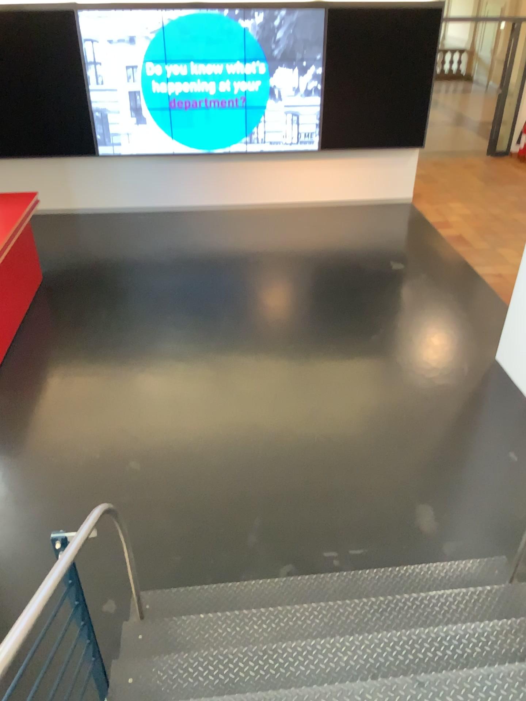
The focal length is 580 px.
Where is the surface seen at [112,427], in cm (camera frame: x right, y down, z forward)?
(-119, 67, 462)

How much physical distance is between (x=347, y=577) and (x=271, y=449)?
1298 mm

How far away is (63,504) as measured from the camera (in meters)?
3.93

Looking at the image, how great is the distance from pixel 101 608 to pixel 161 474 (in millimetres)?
1139

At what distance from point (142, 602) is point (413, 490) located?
1.98 metres

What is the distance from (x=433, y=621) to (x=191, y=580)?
1.35 metres

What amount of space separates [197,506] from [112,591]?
2.66ft

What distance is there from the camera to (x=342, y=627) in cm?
283

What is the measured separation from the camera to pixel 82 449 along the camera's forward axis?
173 inches

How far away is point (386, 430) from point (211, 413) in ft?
4.65

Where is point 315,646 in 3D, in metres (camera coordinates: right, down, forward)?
(0.24, 1.39, 2.66)

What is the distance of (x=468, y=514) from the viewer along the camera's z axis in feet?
12.7

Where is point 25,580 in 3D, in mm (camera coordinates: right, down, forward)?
(-1450, 1453, 3562)

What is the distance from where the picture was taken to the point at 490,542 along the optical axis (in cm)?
360

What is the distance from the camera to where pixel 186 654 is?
263cm

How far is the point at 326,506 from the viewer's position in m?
3.96

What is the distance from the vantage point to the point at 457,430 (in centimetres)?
461

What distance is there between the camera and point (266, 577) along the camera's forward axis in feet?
11.1
